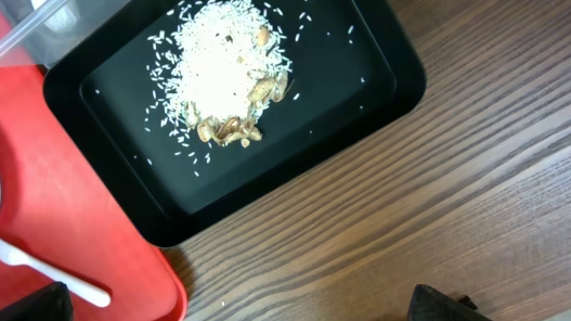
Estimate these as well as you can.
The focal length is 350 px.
Question: Still short of the white fork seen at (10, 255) after the jaws advance 60 centimeters straight ahead? Yes or no?
Answer: no

Question: What's the horizontal offset of the white fork from the tool tip in this view? Round it. Tell me briefly.
Answer: Around 26 centimeters to the left.

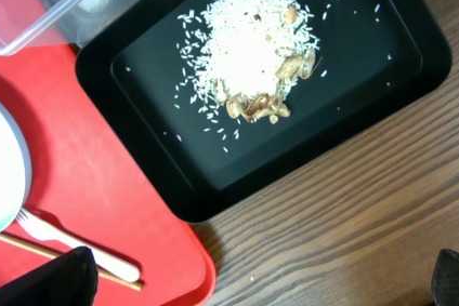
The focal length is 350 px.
Question: Still short of the white fork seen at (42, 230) after the jaws advance 10 centimeters straight ahead? Yes or no?
Answer: yes

Question: What's the horizontal offset of the white fork from the tool tip in this view? Round it. Tell me briefly.
Answer: Around 25 centimeters to the left.

